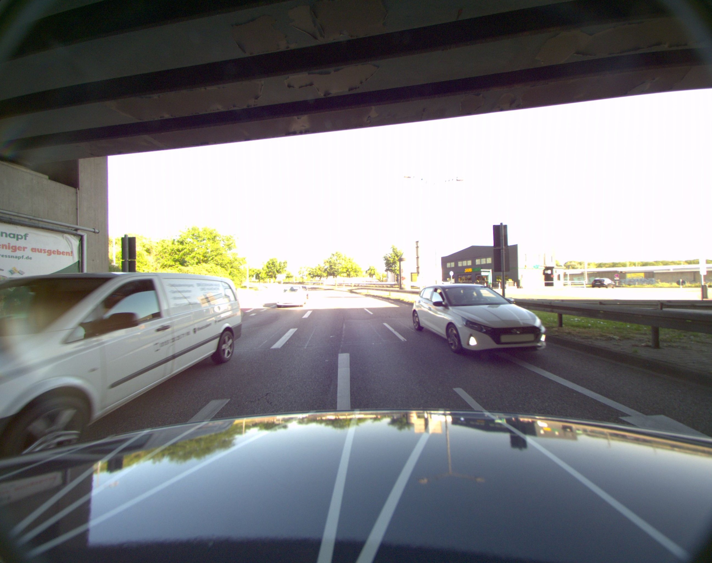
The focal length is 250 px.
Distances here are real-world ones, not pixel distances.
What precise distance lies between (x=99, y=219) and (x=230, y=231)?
187 feet

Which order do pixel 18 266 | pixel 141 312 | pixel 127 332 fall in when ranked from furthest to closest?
pixel 18 266
pixel 141 312
pixel 127 332

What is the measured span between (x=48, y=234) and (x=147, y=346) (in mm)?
6887

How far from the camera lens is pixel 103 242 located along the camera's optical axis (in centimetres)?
832

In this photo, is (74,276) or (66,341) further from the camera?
(74,276)

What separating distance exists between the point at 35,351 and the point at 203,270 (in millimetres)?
47393

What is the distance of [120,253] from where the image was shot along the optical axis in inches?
383

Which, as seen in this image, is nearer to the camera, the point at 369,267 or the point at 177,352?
the point at 177,352

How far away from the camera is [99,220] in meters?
8.20

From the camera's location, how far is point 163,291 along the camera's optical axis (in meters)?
3.85

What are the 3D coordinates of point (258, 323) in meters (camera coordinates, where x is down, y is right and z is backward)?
(1.86, -4.73, -11.97)

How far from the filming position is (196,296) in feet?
15.0

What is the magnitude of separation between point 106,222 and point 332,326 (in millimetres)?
8499

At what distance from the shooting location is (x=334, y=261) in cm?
5935

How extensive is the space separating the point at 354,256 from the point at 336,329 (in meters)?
43.8

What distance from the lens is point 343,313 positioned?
14.0m

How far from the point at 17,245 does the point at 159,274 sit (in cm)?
4171

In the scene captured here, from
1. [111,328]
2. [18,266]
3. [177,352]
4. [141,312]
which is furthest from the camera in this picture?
[18,266]

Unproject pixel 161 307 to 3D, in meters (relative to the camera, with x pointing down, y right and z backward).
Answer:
(0.34, -2.88, -3.68)

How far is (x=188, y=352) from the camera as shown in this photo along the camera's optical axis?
161 inches

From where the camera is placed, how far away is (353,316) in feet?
42.1

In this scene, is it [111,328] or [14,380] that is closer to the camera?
[14,380]

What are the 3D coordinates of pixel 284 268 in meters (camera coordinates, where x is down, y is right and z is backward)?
(-3.67, -16.78, -57.72)
